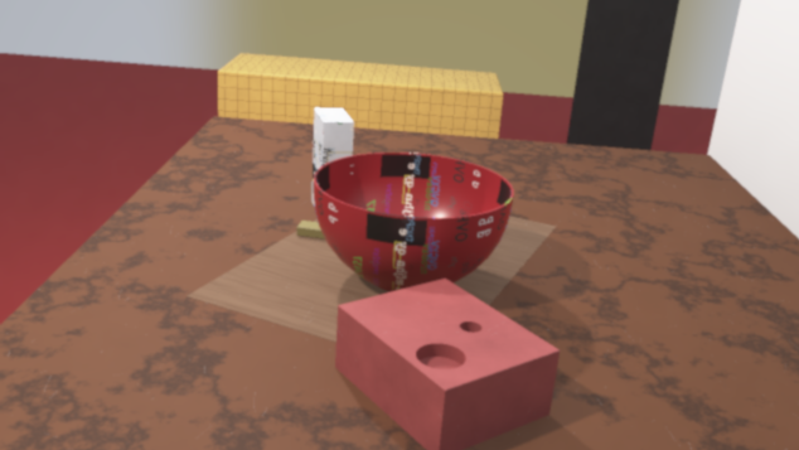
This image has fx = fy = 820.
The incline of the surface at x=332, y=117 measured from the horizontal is 2 degrees.
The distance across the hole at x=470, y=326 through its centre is 2 cm.
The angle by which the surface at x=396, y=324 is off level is 0 degrees.
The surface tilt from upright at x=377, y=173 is 6 degrees.
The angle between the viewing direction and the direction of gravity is 68 degrees.
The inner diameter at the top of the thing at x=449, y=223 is 20 cm.
